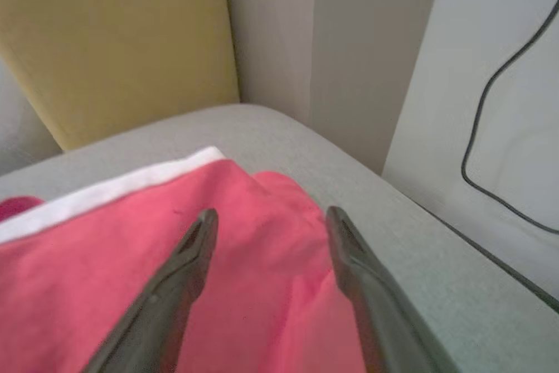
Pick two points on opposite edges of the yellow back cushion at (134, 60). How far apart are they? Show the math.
True size ≈ 29.5 cm
Opposite edges: (5, 60), (233, 60)
Apparent size = 233 − 5 = 228 px
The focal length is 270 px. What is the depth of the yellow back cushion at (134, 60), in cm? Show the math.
Depth = focal length × true size / apparent size = 270 × 29.5 / 228 = 34.9 cm
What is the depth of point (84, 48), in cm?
32.0
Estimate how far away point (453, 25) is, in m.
0.395
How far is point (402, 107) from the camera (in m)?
0.524
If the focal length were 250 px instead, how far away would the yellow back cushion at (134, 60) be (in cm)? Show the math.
Depth = focal length × true size / apparent size = 250 × 29.5 / 228 = 32.3 cm
